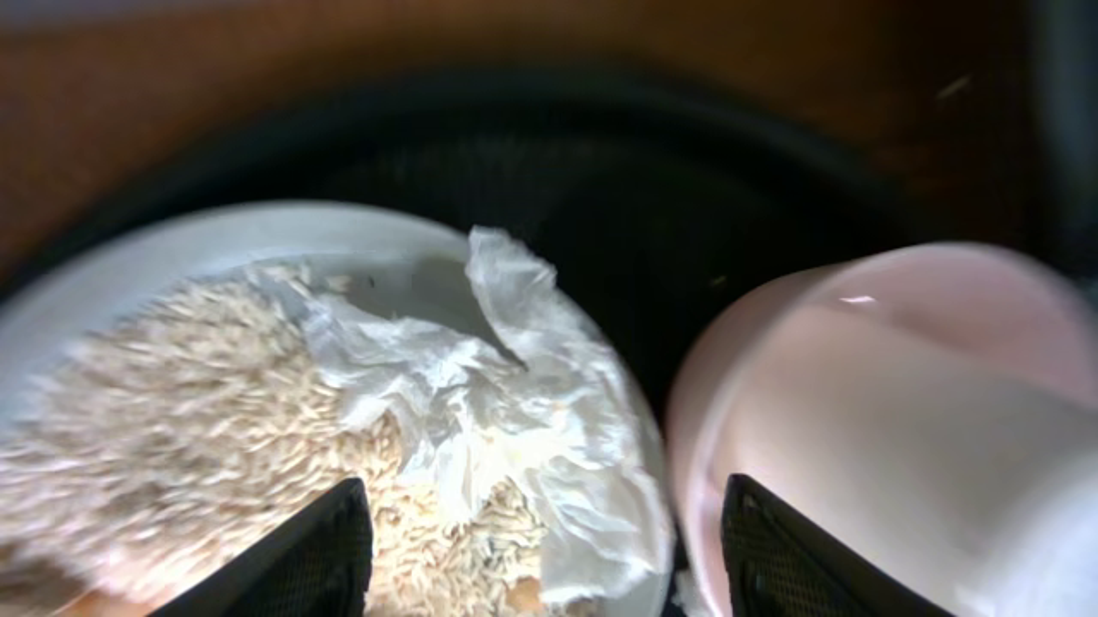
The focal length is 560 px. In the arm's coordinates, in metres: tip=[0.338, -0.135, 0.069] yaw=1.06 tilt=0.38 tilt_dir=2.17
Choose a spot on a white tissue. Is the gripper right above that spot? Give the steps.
White tissue: pixel (505, 419)
Where the gripper would land: (509, 407)
Offset right in the image ≈ -0.001 m
Offset up in the image ≈ -0.003 m
Image right, in the arm's axes = (cos(yaw), sin(yaw)) = (cos(1.06), sin(1.06)) = (0.489, 0.872)
Image up, in the arm's axes = (-sin(yaw), cos(yaw)) = (-0.872, 0.489)
Move = offset right × image right + offset up × image up = -0.001 × (0.489, 0.872) + (-0.003) × (-0.872, 0.489) = (0.002, -0.002) m
Goal = tip + move = (0.338, -0.135) + (0.002, -0.002) = (0.340, -0.137) m
Length of the move = √(0.002² + (-0.002)²) = 0.003 m
Lined up (within 0.02 m)? 0.003 < 0.02, so yes
